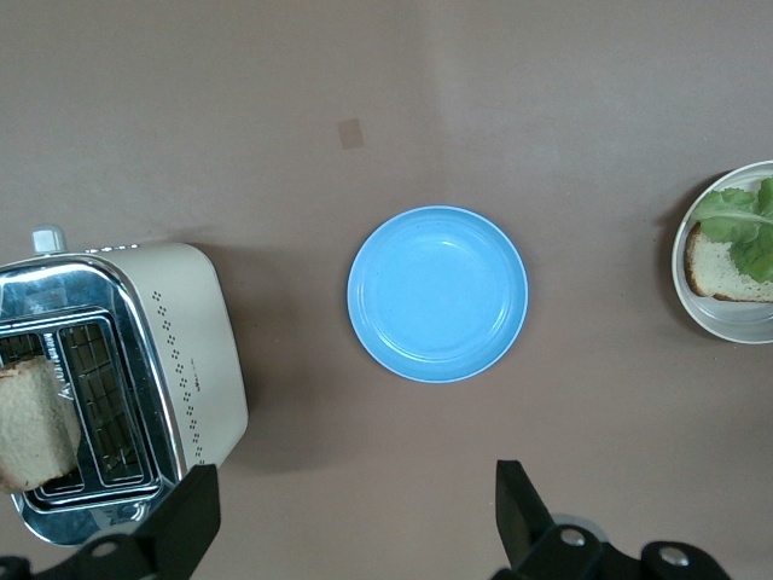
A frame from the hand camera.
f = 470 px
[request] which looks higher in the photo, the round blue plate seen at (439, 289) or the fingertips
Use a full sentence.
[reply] The round blue plate seen at (439, 289) is higher in the photo.
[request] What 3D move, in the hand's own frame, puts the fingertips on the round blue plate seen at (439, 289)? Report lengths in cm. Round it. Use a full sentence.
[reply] Using the gripper's own axes, the move from the fingertips to the round blue plate seen at (439, 289) is 6 centimetres right, 4 centimetres up and 37 centimetres forward.
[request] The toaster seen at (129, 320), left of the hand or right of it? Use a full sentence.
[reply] Relative to the end effector, the toaster seen at (129, 320) falls on the left.
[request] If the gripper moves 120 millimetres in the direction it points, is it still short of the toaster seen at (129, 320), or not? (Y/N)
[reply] Y
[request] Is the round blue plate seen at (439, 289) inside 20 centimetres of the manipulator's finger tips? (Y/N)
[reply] N
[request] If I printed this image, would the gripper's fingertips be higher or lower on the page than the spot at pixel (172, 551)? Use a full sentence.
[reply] The gripper's fingertips are higher in the image.
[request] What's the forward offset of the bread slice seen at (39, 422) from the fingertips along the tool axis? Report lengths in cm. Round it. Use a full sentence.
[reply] Along the gripper's pointing direction, the bread slice seen at (39, 422) lies ahead of the fingertips by 21 centimetres.
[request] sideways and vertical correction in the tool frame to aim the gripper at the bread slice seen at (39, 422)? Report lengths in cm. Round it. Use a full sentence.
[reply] In the gripper frame, pointing the fingers straight at the bread slice seen at (39, 422) calls for a shift of 27 centimetres left and 6 centimetres down.
